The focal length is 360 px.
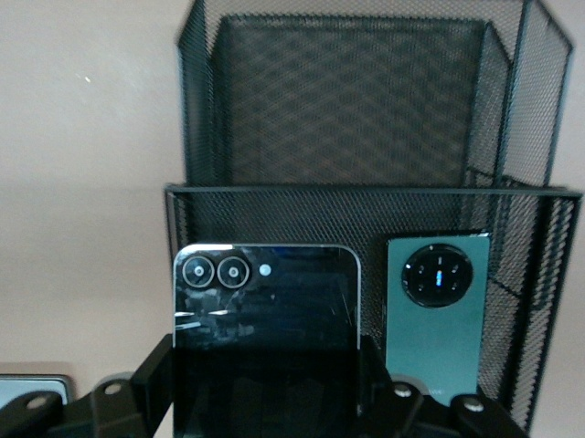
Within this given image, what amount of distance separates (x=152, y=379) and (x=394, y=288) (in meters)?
0.162

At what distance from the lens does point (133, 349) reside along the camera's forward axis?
41.0 cm

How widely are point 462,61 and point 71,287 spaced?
0.469m

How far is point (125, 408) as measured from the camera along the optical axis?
0.331 feet

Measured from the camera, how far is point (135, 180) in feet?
1.182

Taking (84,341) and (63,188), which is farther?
(84,341)

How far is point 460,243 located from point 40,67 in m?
0.398

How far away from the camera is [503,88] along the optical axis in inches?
11.27

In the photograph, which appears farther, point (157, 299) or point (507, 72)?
point (157, 299)

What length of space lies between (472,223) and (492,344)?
0.378ft

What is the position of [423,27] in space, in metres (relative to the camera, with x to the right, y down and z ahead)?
(0.118, -0.177, 0.322)

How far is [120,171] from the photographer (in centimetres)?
35.8

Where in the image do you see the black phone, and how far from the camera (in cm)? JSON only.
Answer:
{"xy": [266, 292], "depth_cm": 13.5}

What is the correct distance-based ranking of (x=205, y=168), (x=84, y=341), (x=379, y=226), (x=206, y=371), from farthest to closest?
(x=84, y=341) → (x=205, y=168) → (x=379, y=226) → (x=206, y=371)

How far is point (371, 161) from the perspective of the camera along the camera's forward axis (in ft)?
1.161

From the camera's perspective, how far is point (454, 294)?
233 millimetres

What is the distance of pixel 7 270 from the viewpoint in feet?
1.268

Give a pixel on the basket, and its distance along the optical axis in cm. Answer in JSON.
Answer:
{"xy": [366, 211], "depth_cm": 23.6}

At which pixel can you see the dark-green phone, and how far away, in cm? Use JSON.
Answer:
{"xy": [440, 306], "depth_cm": 23.5}

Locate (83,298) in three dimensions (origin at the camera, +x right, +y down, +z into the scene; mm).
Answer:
(-237, 88, 395)
